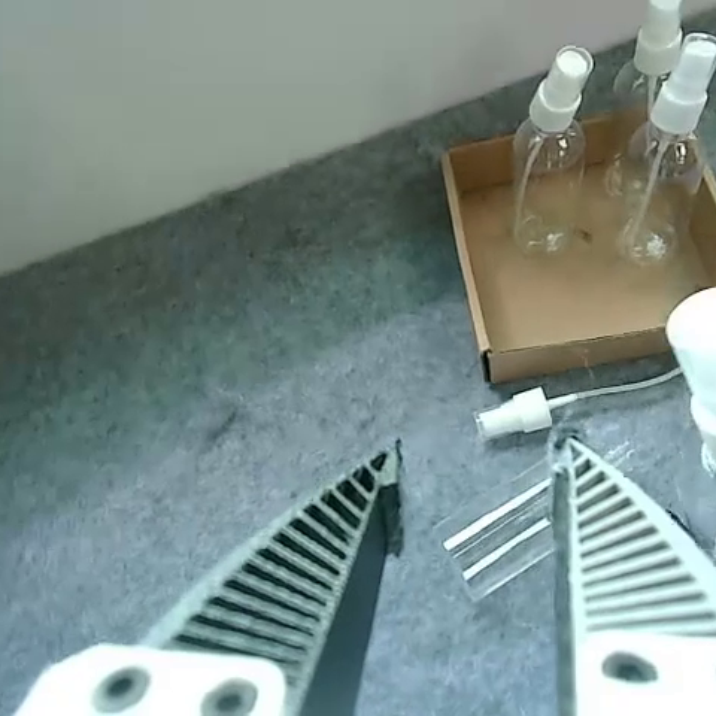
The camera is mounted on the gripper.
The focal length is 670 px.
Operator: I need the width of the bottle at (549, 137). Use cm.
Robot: Roughly 4.0 cm
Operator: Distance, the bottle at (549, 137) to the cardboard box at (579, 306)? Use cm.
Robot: Roughly 10.1 cm
